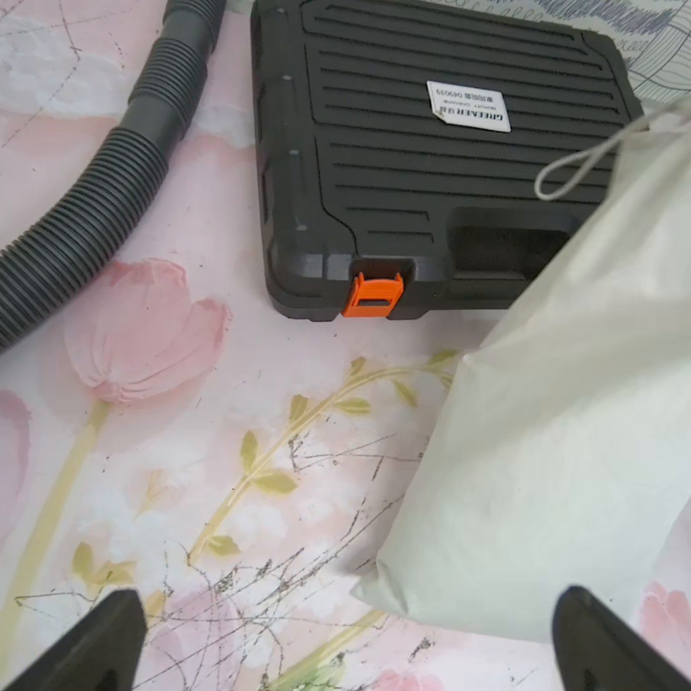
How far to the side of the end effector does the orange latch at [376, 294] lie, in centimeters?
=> 2.0 centimeters to the right
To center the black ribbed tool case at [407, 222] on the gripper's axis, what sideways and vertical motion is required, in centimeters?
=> 4.2 centimeters to the right, 2.5 centimeters up
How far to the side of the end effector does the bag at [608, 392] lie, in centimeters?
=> 11.9 centimeters to the right
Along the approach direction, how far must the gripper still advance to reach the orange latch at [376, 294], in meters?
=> 0.239 meters
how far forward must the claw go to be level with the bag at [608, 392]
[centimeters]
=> 11.5 centimeters
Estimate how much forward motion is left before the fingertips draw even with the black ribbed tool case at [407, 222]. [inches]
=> 10.2 inches
